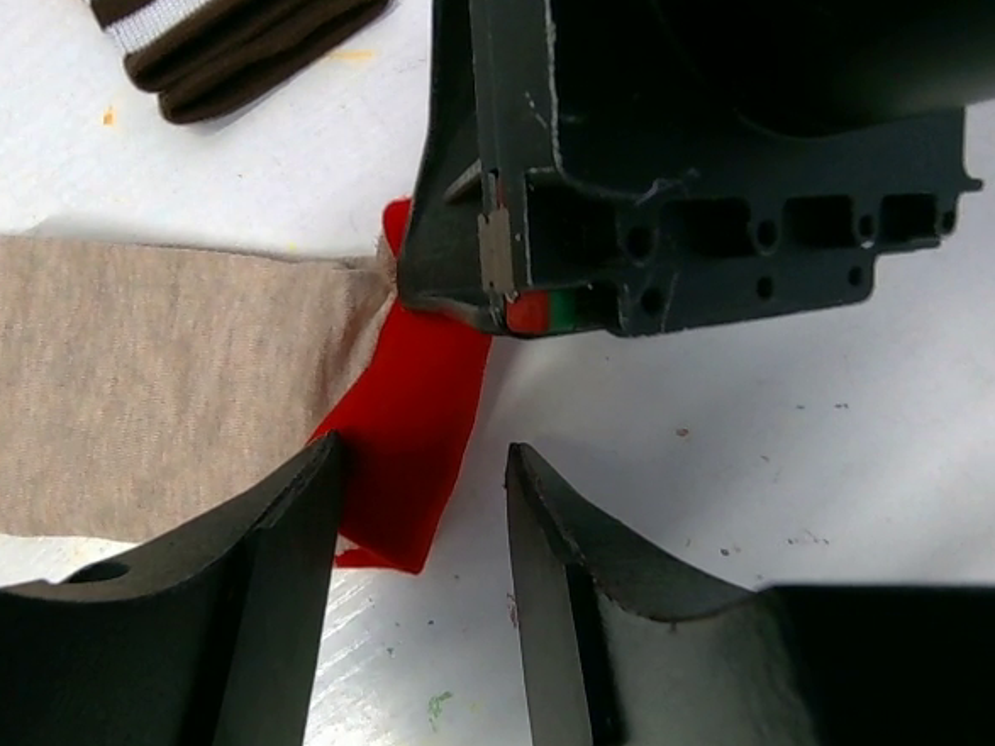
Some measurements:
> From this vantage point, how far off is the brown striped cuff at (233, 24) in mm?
approx. 175 millimetres
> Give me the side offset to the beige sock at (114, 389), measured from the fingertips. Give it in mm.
left by 88 millimetres
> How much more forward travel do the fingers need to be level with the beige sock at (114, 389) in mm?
approx. 31 millimetres
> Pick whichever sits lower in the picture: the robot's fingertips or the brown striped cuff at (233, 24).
the robot's fingertips
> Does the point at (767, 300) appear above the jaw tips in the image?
yes
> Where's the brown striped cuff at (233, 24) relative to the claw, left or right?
left
